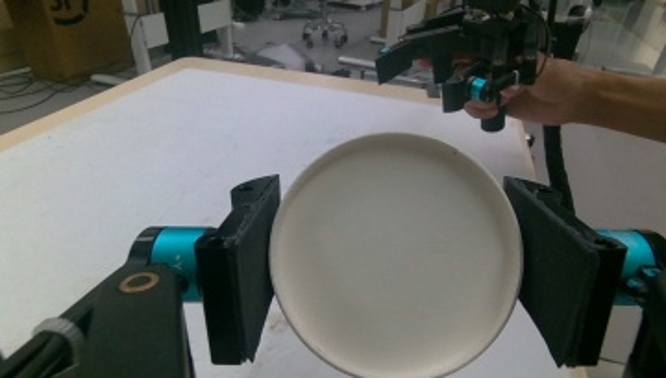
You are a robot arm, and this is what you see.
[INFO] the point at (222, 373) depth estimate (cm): 21.3
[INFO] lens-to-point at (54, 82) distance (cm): 219.4
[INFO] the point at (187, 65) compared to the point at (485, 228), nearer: point at (485, 228)
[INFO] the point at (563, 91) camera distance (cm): 34.3
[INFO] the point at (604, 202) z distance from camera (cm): 144.5
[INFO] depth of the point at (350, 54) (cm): 290.6
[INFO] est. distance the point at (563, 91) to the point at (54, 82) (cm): 253.7
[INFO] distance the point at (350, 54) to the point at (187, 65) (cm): 237.2
